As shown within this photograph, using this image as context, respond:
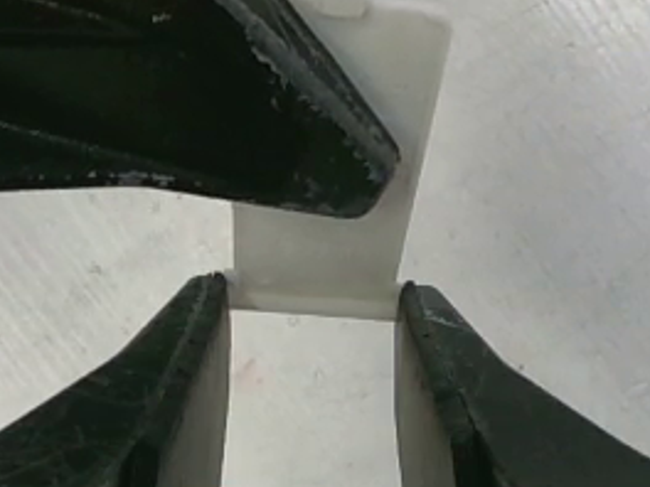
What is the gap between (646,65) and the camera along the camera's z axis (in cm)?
24.2

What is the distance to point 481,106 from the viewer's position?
25.3 centimetres

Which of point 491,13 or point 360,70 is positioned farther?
point 491,13

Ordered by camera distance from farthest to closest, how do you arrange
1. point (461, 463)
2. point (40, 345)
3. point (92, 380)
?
1. point (40, 345)
2. point (92, 380)
3. point (461, 463)

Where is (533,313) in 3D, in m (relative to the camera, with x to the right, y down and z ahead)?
(0.056, 0.019, 0.261)

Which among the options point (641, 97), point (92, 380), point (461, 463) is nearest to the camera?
point (461, 463)

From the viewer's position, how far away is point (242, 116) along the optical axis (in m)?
0.105

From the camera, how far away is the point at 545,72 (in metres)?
0.247

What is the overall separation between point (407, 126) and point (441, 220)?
0.147 metres

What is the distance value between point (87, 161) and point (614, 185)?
173 millimetres

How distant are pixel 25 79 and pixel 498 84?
0.169m

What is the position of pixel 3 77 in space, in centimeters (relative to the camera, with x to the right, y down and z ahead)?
(-3.4, -1.8, 10.2)

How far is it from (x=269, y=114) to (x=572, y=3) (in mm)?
161

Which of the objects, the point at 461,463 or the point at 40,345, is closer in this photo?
the point at 461,463

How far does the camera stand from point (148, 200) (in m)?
0.277

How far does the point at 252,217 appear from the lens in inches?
5.21

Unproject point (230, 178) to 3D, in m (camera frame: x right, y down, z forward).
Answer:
(-0.011, -0.008, 0.114)

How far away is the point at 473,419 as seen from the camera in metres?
0.092

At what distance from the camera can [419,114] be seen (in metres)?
0.114

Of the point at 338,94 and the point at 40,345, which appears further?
the point at 40,345

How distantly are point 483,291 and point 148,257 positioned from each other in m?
0.095

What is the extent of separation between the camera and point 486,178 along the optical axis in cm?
25.6

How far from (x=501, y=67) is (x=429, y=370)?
158mm
